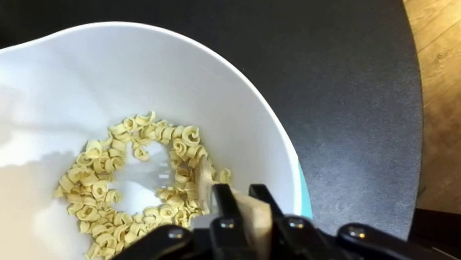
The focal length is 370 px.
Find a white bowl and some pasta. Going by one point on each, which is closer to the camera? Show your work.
White bowl: at (57, 86), depth ≈ 34.8 cm
Pasta: at (115, 228), depth ≈ 42.3 cm
Comparison: 34.8 < 42.3
Closer to the camera: white bowl
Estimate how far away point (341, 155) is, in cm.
45.6
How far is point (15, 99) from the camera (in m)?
0.33
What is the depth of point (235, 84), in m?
0.31
